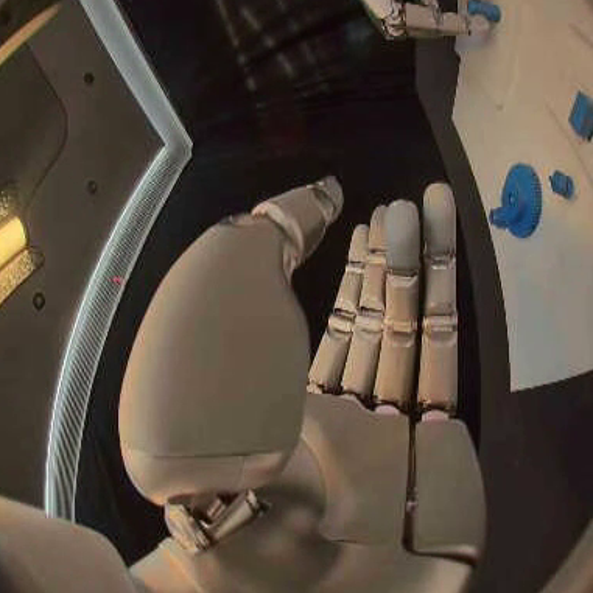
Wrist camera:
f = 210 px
[request] Farther one, the surface at (115,164) or the surface at (170,179)? Answer in a sentence.
[reply] Between the surface at (115,164) and the surface at (170,179), the one lying at greater depth is the surface at (170,179).
[request] What distance separates the surface at (140,117) from the camera in inches? Answer in a sentence.
[reply] The picture puts the surface at (140,117) at a depth of 43.3 inches.
[request] Please determine how far apart the surface at (142,223) and the surface at (128,139) are. I need it in inches. Answer in a sentence.
[reply] The actual distance between the surface at (142,223) and the surface at (128,139) is close to 21.1 inches.
